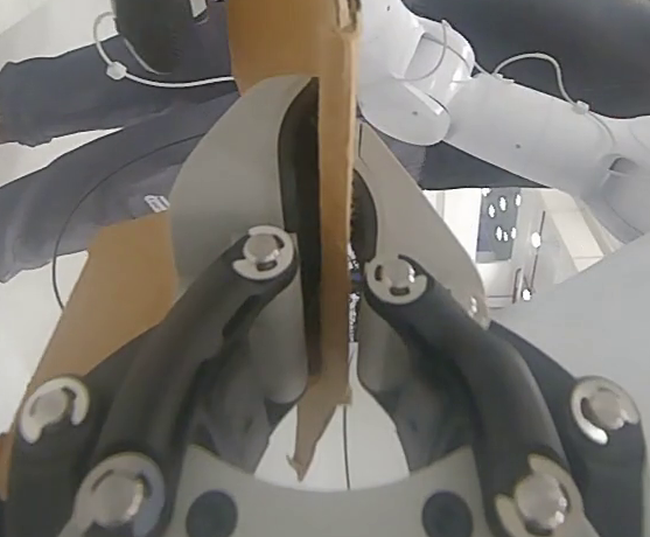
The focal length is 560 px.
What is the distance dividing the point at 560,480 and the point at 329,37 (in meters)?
0.073

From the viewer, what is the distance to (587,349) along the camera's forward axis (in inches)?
15.61

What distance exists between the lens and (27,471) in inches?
2.82

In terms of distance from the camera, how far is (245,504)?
70 millimetres

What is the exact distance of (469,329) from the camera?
0.272 ft

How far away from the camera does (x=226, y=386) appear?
0.272 ft

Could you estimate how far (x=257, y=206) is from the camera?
105 millimetres

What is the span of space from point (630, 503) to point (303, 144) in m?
0.080

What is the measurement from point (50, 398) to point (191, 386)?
18 millimetres

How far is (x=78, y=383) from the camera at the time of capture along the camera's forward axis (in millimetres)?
78

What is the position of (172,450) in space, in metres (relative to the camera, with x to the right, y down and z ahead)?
(-0.018, 0.021, 0.072)

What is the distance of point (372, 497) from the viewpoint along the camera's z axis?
0.070 metres

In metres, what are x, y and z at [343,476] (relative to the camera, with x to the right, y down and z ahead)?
(0.012, 0.131, 0.395)

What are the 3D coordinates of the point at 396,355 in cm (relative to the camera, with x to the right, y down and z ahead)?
(1.1, 1.3, 8.9)

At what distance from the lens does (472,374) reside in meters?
0.077
